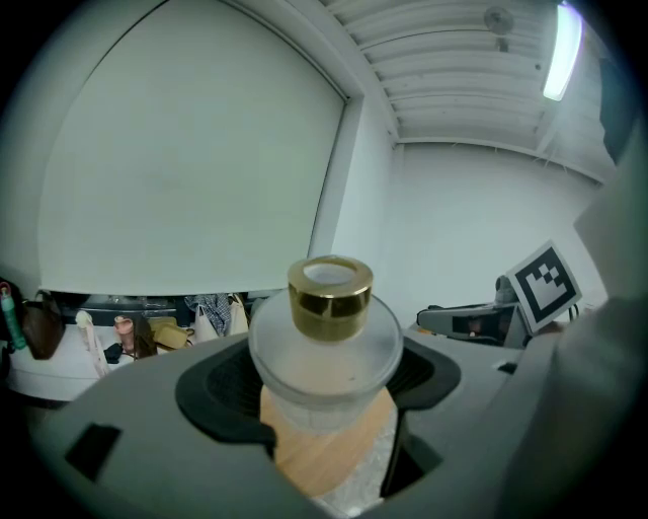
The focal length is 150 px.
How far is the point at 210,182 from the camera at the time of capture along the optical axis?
0.637 meters

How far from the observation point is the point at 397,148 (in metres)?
1.939

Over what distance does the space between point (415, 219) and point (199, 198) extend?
221.5 cm

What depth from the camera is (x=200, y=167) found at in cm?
57.6

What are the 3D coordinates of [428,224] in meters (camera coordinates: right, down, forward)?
(1.358, -0.422, 1.737)

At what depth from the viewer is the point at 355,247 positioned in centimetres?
153.3

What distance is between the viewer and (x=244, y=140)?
0.698 m

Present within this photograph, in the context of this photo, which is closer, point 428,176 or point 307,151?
point 307,151

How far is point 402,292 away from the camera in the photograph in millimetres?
1857

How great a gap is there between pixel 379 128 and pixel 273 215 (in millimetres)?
1700

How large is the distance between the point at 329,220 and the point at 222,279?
0.916m

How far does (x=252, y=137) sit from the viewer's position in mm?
725

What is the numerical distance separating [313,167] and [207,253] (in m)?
1.009

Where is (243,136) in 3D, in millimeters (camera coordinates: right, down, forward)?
(-460, -693, 683)

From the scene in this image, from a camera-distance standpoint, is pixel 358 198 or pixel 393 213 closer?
pixel 358 198

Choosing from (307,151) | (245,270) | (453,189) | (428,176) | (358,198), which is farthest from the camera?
(428,176)

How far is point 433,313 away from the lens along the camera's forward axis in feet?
0.532
